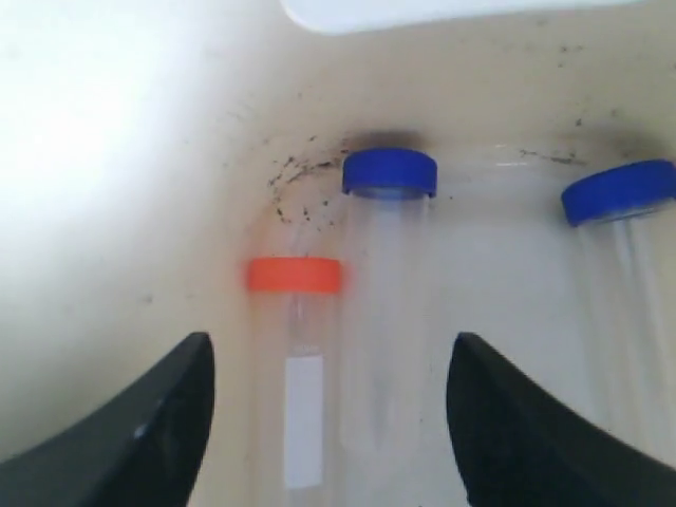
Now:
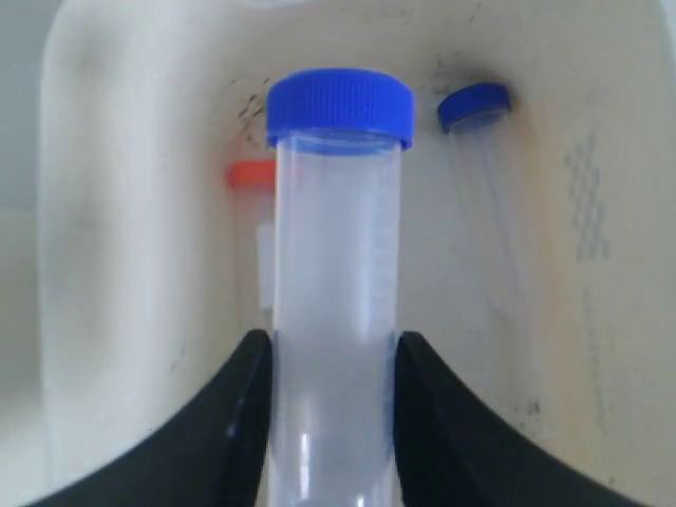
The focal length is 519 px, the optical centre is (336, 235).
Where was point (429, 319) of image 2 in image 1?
hidden
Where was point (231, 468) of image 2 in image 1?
on the gripper
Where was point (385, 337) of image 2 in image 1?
moved
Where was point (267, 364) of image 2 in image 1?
on the gripper
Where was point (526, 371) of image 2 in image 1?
out of view
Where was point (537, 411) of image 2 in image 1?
out of view
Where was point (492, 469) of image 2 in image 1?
on the gripper
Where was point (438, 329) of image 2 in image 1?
hidden
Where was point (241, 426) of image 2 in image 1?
on the gripper
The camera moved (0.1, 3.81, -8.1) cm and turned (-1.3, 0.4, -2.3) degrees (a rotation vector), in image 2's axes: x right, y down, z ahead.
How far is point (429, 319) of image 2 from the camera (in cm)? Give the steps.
Match in image 1: hidden, so can't triangulate
Depth ≈ 27.1 cm
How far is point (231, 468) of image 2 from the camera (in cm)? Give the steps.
Match in image 1: it moves with the camera, so can't triangulate
Depth ≈ 6.6 cm
